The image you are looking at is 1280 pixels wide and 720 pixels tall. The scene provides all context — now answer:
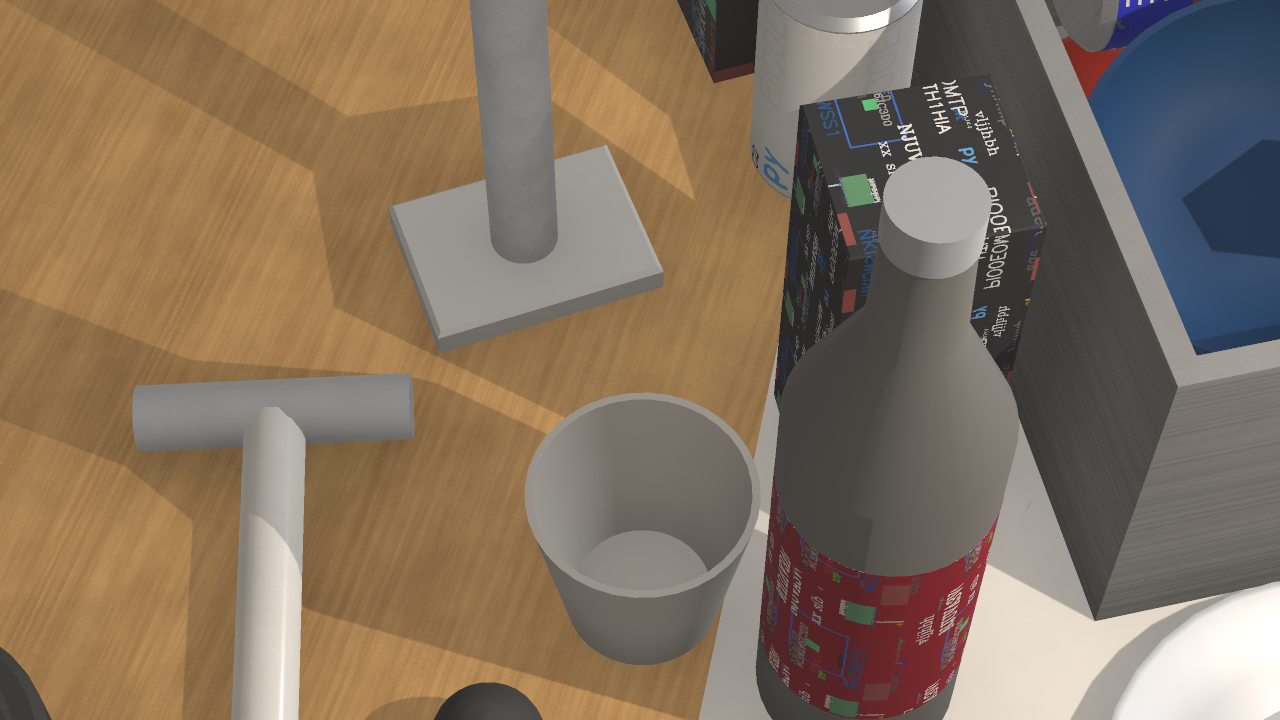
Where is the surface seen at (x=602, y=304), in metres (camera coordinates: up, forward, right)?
(0.023, 1.000, -0.016)

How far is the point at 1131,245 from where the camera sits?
31.88 inches

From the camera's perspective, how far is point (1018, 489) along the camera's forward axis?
95.3 cm

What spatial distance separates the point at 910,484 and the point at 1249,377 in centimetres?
13.7

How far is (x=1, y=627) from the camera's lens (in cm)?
92.0

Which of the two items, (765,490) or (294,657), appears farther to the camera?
(765,490)

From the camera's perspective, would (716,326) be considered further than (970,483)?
Yes

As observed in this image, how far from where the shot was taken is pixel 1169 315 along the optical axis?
0.79 metres

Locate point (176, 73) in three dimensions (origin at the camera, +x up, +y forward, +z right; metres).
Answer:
(0.130, 1.072, -0.210)

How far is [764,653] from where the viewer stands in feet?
2.86

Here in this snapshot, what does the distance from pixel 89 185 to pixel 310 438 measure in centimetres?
17.6

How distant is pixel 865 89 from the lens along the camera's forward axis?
96.2cm

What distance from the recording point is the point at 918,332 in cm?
68.5

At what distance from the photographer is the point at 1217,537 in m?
0.88

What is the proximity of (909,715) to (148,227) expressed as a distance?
39.8cm

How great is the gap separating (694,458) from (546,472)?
0.06m

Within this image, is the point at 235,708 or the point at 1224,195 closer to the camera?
the point at 235,708
